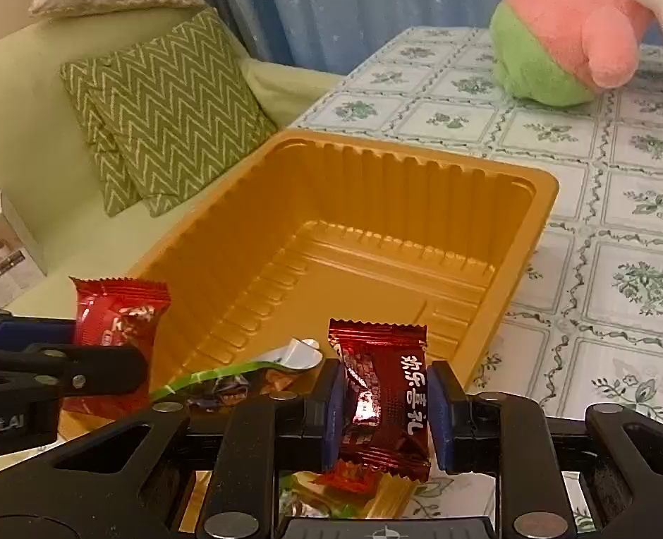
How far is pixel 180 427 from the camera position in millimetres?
87

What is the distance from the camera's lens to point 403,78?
1.924ft

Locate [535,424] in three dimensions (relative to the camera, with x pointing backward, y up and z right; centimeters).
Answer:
(-8.3, -2.7, 3.4)

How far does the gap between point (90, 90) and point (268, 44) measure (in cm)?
50.9

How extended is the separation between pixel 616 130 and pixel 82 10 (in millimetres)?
1168

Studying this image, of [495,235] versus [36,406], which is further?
[495,235]

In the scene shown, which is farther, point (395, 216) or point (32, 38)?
point (32, 38)

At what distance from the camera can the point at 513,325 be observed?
30.7 centimetres

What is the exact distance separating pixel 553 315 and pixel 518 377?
0.170 ft

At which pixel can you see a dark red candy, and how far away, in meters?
[382, 394], 0.138 meters

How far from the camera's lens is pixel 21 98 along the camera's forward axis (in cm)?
100.9

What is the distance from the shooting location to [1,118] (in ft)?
3.246

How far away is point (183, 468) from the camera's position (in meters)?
0.084

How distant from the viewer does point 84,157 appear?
1.157 meters

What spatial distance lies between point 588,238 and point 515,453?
1.029ft

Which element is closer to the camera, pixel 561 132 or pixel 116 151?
pixel 561 132

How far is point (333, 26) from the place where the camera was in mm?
1181

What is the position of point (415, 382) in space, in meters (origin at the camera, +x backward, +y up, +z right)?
(-0.137, -0.030, 0.022)
